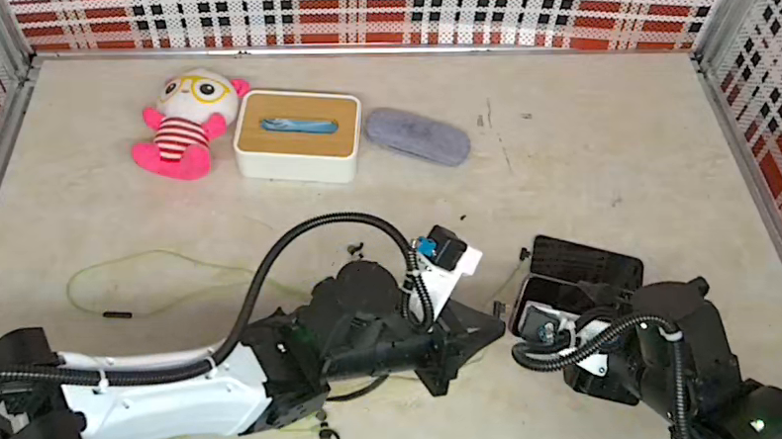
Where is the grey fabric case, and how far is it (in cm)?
(406, 134), 108.3 cm
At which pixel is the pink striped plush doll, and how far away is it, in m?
(194, 110), 1.075 m
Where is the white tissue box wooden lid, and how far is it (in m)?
(300, 126), 1.100 m
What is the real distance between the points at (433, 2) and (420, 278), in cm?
67.0
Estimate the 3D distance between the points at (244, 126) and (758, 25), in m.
0.82
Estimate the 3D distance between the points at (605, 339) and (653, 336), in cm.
5.7
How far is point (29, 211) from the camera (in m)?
1.05
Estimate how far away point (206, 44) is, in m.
1.29
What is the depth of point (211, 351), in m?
0.57
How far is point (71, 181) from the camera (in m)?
1.08
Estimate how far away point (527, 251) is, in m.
0.99
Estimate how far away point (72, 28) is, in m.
1.24
